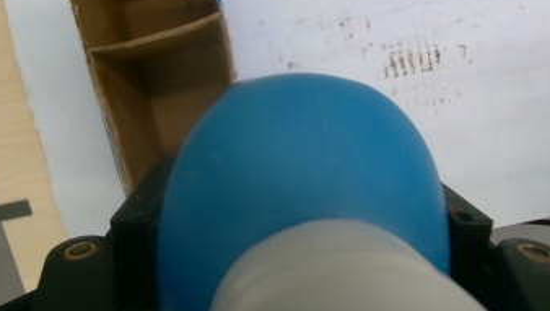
[request] What's the camera-distance offset of the point at 178,101 beyond the inner divider @ 155,38? In m, please.
[reply] Roughly 0.166 meters
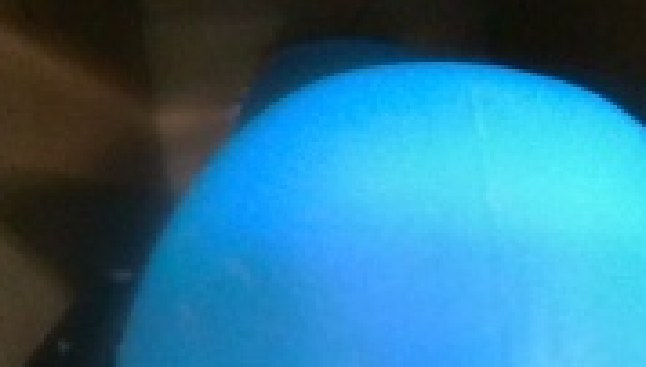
[request] What's the camera-distance offset of the point at 99,125 beyond the point at 30,332? In m, please.
[reply] Roughly 0.053 meters
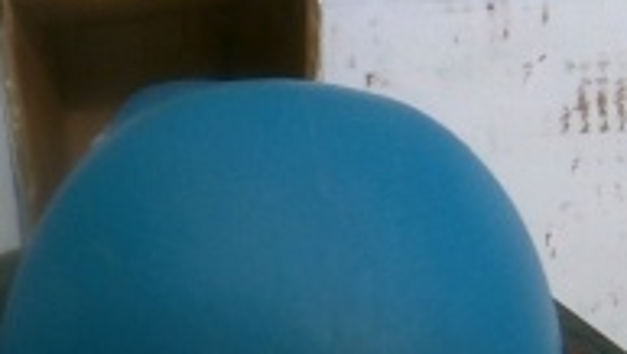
[request] What's the camera-distance offset of the point at 557,287 beyond the point at 173,50? In m, please.
[reply] Roughly 0.076 meters
